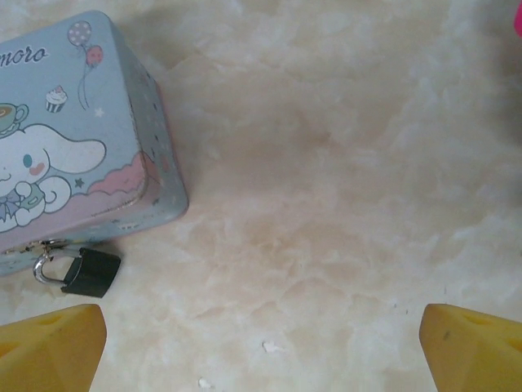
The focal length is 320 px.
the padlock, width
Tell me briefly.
The breadth of the padlock is about 0.030 meters.
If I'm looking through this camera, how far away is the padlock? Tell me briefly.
The distance from the camera to the padlock is 0.221 meters.
